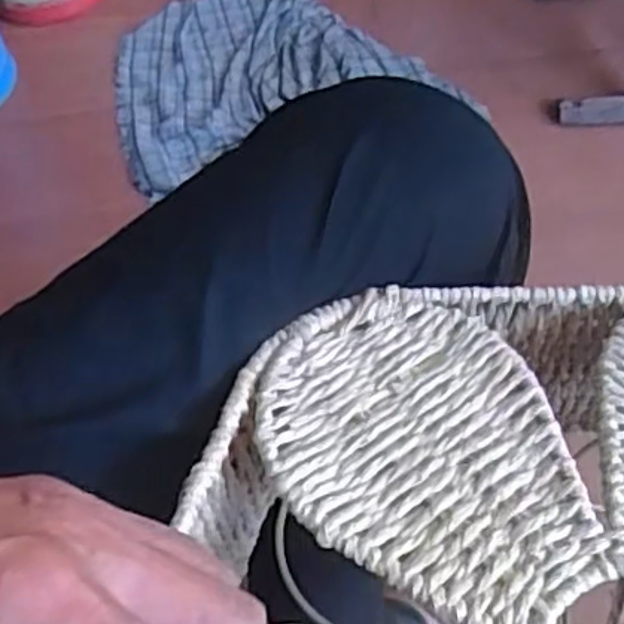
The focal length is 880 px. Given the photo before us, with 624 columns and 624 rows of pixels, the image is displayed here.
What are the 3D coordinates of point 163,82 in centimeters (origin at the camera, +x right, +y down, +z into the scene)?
(-17.4, -27.1, 108.3)

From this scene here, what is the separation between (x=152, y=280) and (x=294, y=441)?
0.090 m

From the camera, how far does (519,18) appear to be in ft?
3.525

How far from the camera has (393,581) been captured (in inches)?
11.52

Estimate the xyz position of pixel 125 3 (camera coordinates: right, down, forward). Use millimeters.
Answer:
(-232, -388, 1159)

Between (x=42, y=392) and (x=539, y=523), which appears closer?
(x=539, y=523)

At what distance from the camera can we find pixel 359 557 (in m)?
0.295

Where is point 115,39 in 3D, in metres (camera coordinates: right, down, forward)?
(-0.242, -0.339, 1.147)

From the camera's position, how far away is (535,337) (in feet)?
1.285

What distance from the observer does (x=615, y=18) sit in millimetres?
1071

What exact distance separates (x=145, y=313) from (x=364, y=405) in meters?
0.093

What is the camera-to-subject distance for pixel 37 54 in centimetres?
116.6

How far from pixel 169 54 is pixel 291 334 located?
0.848 metres

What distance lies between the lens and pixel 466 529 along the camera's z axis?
30.1cm

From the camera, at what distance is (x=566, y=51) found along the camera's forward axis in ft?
3.436

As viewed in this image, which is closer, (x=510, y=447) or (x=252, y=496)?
(x=510, y=447)

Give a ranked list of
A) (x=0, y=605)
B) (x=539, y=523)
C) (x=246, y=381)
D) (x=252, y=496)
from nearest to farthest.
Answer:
1. (x=0, y=605)
2. (x=539, y=523)
3. (x=246, y=381)
4. (x=252, y=496)

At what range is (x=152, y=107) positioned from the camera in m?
1.062

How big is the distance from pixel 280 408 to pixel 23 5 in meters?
0.985

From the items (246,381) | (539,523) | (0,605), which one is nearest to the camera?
(0,605)

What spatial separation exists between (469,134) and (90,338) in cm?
17.8

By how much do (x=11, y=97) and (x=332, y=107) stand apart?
2.794 feet
